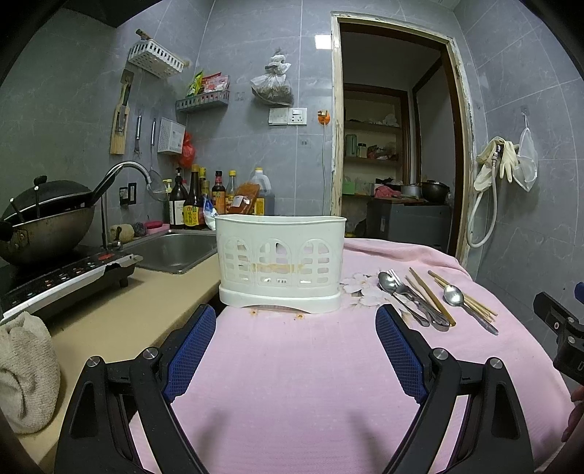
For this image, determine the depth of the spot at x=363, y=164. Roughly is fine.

214 cm.

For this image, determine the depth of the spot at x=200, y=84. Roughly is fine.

82 cm.

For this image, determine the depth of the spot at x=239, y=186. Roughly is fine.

96 cm.

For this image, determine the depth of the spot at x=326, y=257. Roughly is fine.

29 cm.

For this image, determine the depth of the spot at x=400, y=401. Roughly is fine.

14 cm.

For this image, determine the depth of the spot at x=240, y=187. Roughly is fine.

93 cm.

